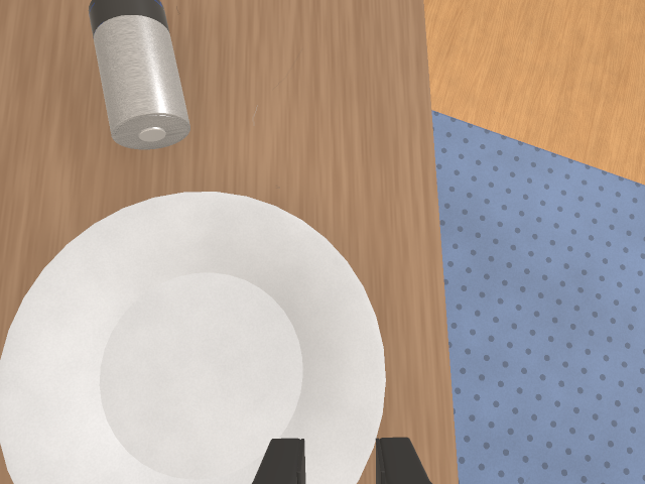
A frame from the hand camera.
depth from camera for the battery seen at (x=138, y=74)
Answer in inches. 7.8
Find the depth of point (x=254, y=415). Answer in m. 0.200
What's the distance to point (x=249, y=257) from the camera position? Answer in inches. 8.3
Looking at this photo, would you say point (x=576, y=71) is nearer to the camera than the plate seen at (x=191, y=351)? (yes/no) no
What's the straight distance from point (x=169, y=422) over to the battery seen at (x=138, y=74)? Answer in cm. 14.3
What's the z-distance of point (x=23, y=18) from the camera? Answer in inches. 9.3
